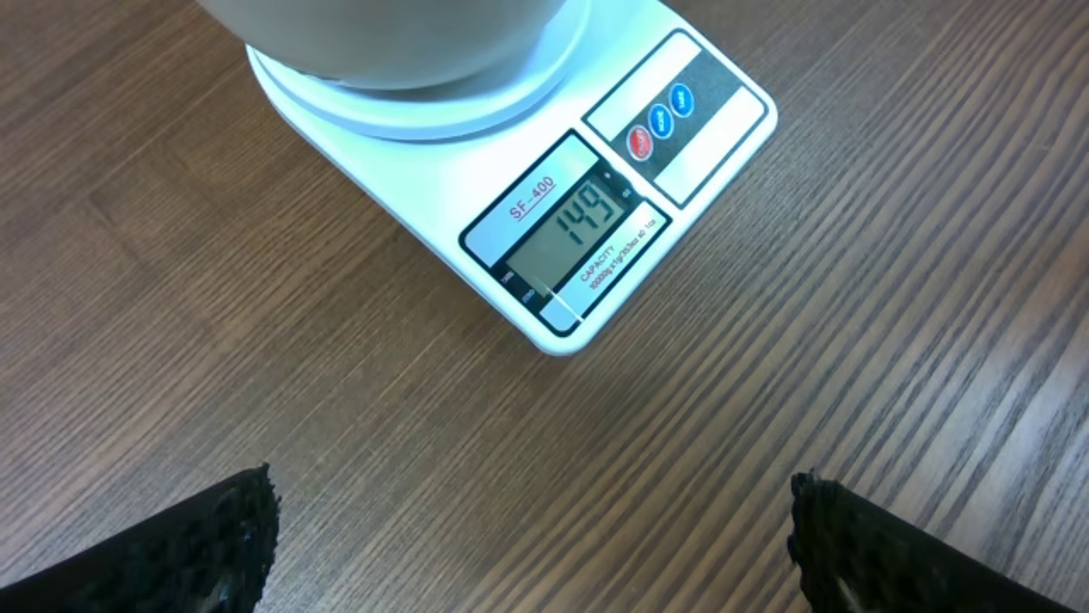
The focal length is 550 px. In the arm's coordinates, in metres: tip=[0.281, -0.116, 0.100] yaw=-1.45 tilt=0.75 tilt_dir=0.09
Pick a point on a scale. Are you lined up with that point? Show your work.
Scale: at (550, 164)
Where the gripper would land, going straight down: (534, 488)
Offset right in the picture ≈ 0.004 m
Offset up in the picture ≈ 0.121 m
Picture right, in the arm's axes = (cos(yaw), sin(yaw)) = (cos(-1.45), sin(-1.45)) = (0.121, -0.993)
Picture up, in the arm's axes = (-sin(yaw), cos(yaw)) = (0.993, 0.121)
Move = offset right × picture right + offset up × picture up = 0.004 × (0.121, -0.993) + 0.121 × (0.993, 0.121) = (0.121, 0.011) m
New position = tip + move = (0.281, -0.116) + (0.121, 0.011) = (0.402, -0.105) m
Distance to move = √(0.121² + 0.011²) = 0.121 m
Lined up (within 0.02 m)? 0.121 ≥ 0.02, so no
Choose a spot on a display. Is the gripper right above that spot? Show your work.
Display: at (587, 213)
Where the gripper would land, going straight down: (534, 488)
Offset right in the picture ≈ 0.018 m
Offset up in the picture ≈ 0.103 m
Picture right, in the arm's axes = (cos(yaw), sin(yaw)) = (cos(-1.45), sin(-1.45)) = (0.121, -0.993)
Picture up, in the arm's axes = (-sin(yaw), cos(yaw)) = (0.993, 0.121)
Move = offset right × picture right + offset up × picture up = 0.018 × (0.121, -0.993) + 0.103 × (0.993, 0.121) = (0.104, -0.005) m
New position = tip + move = (0.281, -0.116) + (0.104, -0.005) = (0.385, -0.121) m
Distance to move = √(0.104² + (-0.005)²) = 0.104 m
Lined up (within 0.02 m)? 0.104 ≥ 0.02, so no
